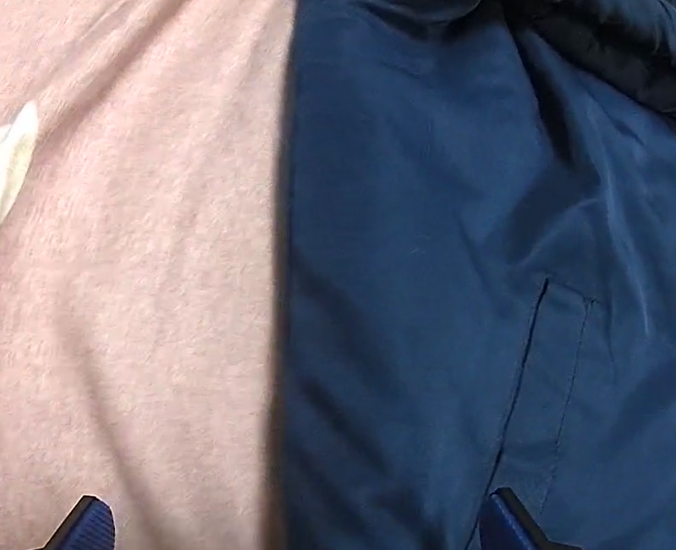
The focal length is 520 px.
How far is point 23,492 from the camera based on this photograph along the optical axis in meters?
0.129

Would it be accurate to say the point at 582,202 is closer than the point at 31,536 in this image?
No

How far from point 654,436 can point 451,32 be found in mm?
188

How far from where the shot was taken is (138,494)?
14.0cm

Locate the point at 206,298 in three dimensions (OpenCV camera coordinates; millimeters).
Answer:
(-42, 7, 164)

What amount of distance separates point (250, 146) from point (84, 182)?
6.0cm

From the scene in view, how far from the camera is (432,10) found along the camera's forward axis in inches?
7.96

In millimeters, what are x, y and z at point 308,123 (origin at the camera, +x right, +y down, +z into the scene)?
(-10, -55, 182)

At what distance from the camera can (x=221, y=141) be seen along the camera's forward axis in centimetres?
18.0

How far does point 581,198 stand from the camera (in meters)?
0.193

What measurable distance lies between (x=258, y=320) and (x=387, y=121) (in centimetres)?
8.4

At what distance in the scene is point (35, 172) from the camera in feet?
0.513

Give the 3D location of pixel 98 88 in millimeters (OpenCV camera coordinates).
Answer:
(-87, -73, 171)

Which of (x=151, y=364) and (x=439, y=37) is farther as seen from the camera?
(x=439, y=37)

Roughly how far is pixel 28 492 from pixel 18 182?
105 mm

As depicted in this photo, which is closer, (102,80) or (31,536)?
(31,536)

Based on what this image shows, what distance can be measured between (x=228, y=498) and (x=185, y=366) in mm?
44

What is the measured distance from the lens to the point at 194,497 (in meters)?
0.145

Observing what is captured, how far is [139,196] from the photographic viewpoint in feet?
0.542

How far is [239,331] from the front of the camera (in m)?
0.164

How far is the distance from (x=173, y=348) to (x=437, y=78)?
0.142 meters
